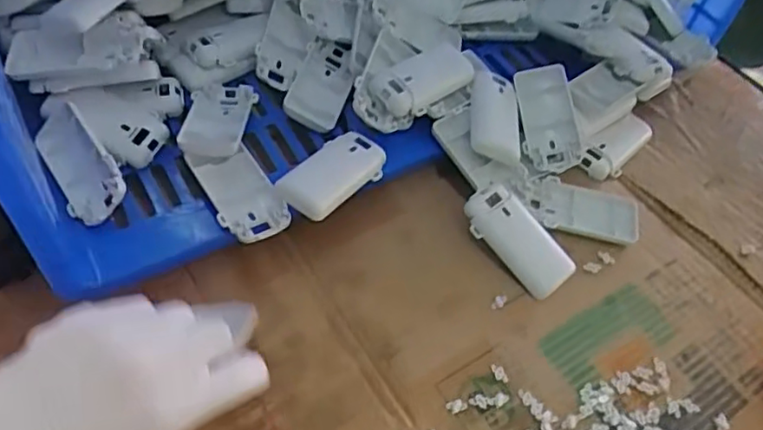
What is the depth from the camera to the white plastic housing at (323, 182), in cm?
48.4
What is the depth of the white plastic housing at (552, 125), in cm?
55.4
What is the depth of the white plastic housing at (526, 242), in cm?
49.2
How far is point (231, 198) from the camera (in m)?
0.46
